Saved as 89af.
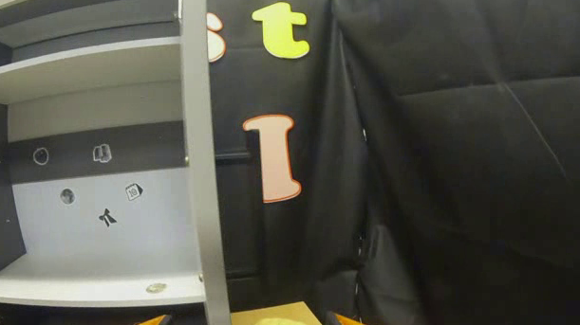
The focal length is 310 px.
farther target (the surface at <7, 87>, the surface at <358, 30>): The surface at <358, 30>
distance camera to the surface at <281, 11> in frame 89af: 0.97 m
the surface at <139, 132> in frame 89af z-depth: 0.61 m
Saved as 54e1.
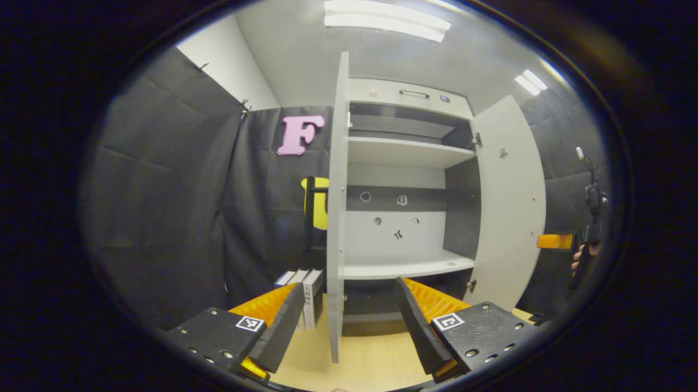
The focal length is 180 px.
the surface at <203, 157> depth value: 0.76 m
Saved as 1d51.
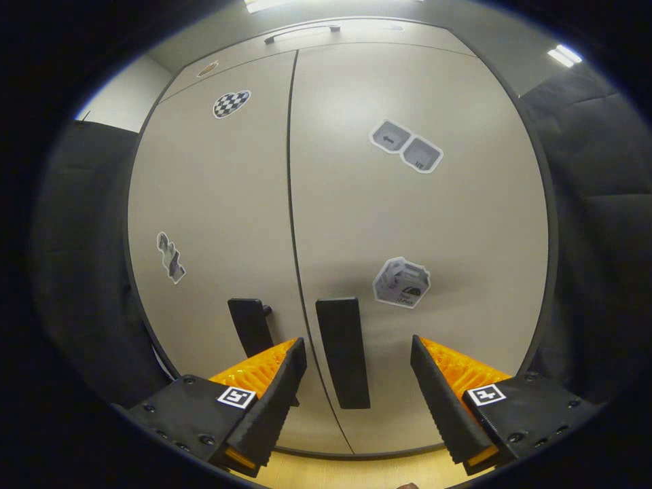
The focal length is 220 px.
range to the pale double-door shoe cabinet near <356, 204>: 0.16 m
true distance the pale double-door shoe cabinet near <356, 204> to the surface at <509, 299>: 0.18 m
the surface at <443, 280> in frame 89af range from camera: 0.72 m
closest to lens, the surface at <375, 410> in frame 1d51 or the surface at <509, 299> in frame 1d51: The surface at <509, 299> in frame 1d51
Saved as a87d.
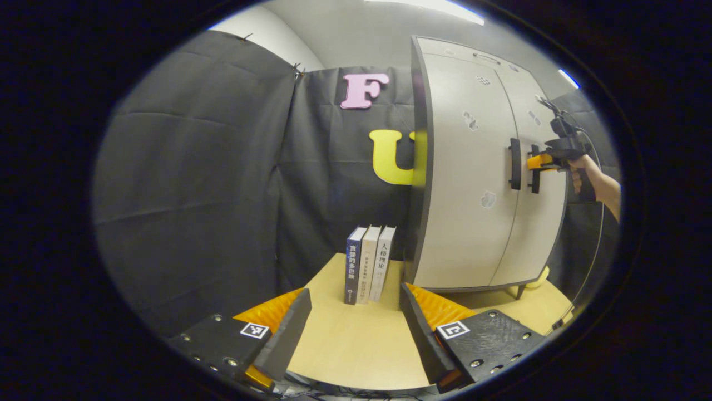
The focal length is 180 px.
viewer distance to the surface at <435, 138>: 0.38 m
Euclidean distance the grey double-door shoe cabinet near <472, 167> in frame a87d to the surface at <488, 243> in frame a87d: 0.24 m
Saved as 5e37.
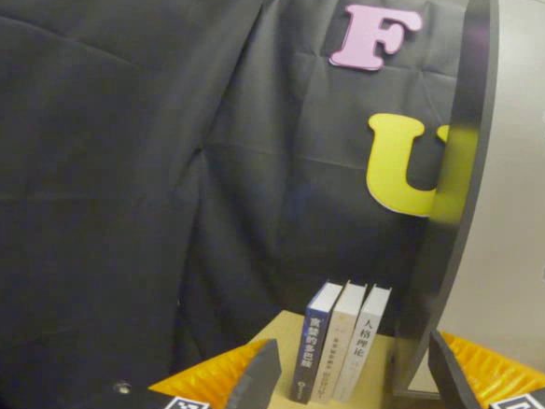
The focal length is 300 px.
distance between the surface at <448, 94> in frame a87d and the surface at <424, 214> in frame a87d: 0.38 m
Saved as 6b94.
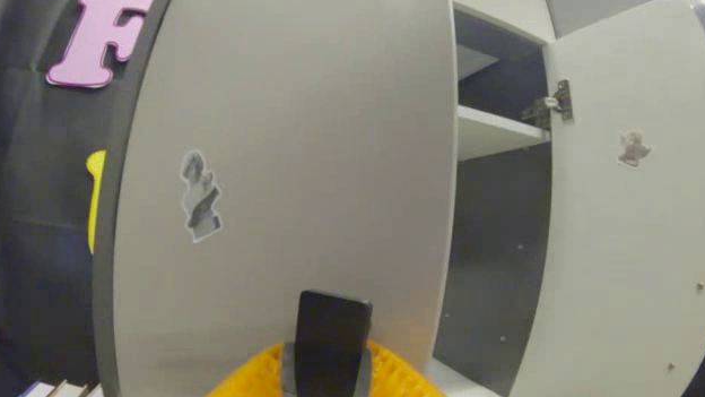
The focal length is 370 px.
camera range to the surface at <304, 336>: 0.13 m
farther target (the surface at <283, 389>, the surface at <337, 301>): The surface at <337, 301>
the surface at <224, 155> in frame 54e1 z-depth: 0.80 m
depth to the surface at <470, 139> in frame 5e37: 0.37 m
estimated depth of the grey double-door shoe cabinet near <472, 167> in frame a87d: 0.37 m
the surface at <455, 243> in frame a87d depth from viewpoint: 0.40 m
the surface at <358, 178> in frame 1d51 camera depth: 0.16 m
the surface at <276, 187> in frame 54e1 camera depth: 0.77 m
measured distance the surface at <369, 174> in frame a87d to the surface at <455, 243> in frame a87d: 0.62 m
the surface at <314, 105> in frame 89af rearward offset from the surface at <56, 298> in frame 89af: 0.66 m
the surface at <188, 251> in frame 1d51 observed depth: 0.19 m
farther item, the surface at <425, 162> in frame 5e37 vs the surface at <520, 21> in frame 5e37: The surface at <425, 162> in frame 5e37
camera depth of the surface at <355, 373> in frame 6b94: 0.12 m
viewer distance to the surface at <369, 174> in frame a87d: 0.92 m
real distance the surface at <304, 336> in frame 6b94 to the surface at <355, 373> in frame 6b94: 0.03 m
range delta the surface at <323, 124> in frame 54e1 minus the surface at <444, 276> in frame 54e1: 0.39 m
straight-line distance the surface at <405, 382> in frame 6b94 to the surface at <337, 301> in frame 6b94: 0.04 m
